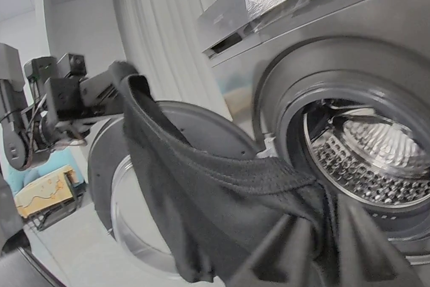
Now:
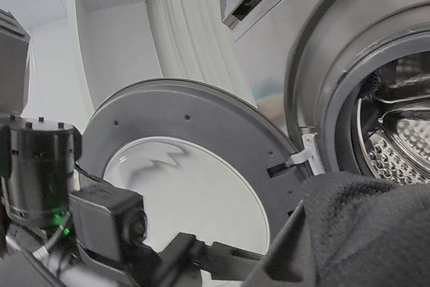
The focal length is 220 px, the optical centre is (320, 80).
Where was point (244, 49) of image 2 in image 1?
[220, 74]
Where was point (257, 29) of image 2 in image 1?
[230, 64]
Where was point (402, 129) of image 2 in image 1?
[348, 128]
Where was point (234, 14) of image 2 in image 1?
[212, 48]
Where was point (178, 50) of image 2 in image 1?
[147, 45]
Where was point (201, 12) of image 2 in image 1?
[171, 11]
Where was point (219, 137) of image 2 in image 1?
[206, 143]
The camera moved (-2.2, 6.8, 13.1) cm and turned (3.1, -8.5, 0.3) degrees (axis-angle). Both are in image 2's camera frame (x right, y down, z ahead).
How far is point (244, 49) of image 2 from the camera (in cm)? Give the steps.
In image 1: (220, 74)
Lens distortion: too large to triangulate
Depth ≈ 36.9 cm
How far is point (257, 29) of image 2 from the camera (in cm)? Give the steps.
In image 1: (230, 64)
Lens distortion: small
With the camera's turn undone = (230, 64) rotated by (-3.1, 8.5, -0.3) degrees = (266, 77)
Disparity in y = 77 - 29 = 48 px
Pixels from centre = 77 - 80 = -3 px
Depth = (focal length · move down - pixels from centre · move ahead) / disparity = (220 · 6.8 - (-3) · 13.1) / 48 = (1496 - (-39.3)) / 48 = 1535.3 / 48 = 32.0 cm
